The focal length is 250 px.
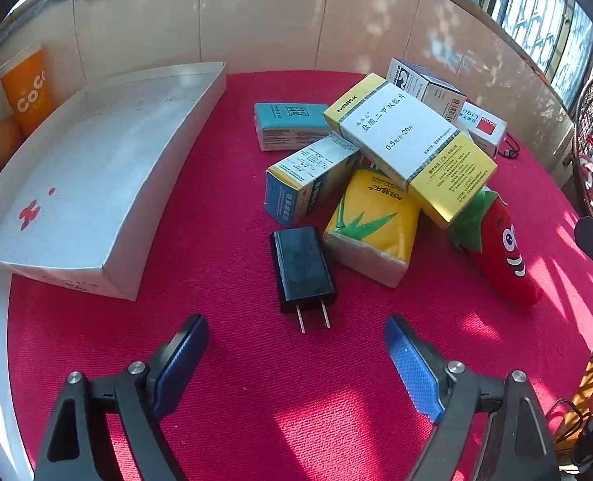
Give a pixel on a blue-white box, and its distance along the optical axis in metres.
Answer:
[307,176], 0.140 metres

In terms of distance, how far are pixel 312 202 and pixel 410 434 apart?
155 mm

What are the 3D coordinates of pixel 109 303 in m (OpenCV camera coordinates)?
(-0.115, 0.038, 0.118)

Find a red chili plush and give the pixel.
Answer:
(497, 245)

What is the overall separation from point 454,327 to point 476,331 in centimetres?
2.2

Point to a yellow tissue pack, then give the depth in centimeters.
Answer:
[374, 227], 13.5 centimeters

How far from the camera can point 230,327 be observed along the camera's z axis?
123 mm

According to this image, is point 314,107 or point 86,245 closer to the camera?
point 86,245

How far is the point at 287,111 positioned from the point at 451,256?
183mm

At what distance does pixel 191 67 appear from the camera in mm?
256

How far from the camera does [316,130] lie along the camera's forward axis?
0.651 feet

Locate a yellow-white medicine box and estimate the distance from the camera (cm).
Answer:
[408,144], 13.7 cm

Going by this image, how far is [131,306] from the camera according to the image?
120mm

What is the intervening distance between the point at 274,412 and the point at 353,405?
40 mm

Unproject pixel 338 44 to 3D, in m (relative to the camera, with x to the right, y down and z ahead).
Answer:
(0.075, -0.350, 0.337)

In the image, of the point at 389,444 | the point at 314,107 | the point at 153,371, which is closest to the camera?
the point at 153,371

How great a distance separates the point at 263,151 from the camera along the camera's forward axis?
0.21 metres

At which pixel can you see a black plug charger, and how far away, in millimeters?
(303, 269), 125 millimeters

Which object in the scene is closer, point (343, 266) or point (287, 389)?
point (287, 389)

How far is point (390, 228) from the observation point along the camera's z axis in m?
0.14

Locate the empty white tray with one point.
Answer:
[130,200]

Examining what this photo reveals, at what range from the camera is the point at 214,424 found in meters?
0.09

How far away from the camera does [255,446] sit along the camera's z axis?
0.09 m
